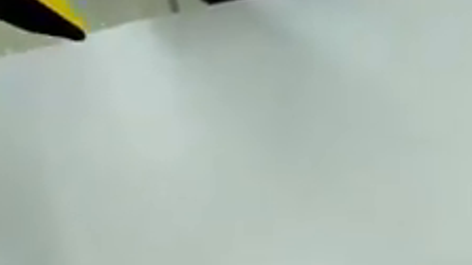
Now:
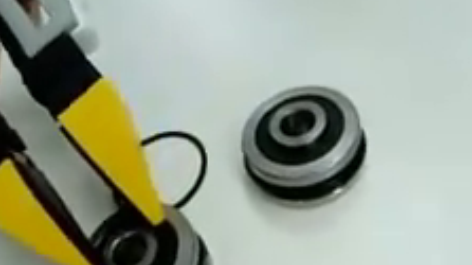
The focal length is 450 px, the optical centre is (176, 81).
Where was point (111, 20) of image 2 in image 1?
[81, 157]
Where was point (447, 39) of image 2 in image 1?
out of view
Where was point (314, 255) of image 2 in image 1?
out of view
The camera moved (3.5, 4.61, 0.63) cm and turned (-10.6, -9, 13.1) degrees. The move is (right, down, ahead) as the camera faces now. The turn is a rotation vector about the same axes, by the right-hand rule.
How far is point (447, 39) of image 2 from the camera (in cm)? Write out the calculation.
Match in image 1: out of view, so can't triangulate
Depth by eye ≈ 17.2 cm
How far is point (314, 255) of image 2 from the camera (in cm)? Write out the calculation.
Match in image 1: out of view, so can't triangulate
Depth by eye ≈ 13.2 cm
